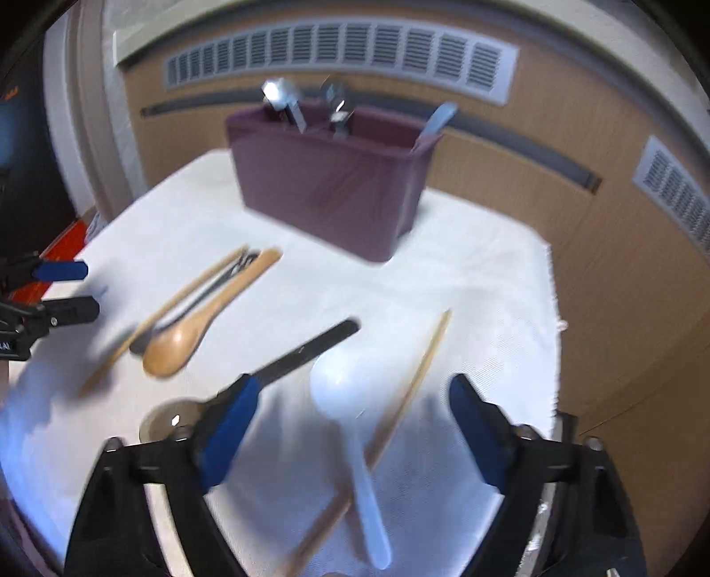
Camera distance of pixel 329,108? 19.9 cm
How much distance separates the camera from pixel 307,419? 14.6 cm
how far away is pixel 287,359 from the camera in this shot 16.8 cm
